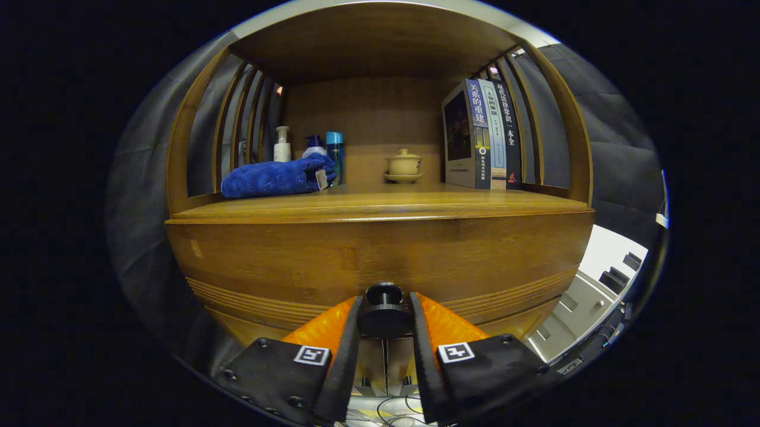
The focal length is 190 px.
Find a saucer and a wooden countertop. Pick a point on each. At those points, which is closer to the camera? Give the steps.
Saucer: at (404, 179), depth ≈ 41.1 cm
Wooden countertop: at (380, 204), depth ≈ 15.0 cm
Depths: 15.0 < 41.1
Closer to the camera: wooden countertop
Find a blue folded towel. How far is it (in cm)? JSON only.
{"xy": [276, 177], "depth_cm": 23.7}
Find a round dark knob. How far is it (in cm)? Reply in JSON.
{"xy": [384, 311], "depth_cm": 11.3}
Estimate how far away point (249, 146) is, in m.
0.305
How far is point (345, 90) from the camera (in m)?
0.422
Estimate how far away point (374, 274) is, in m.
0.148
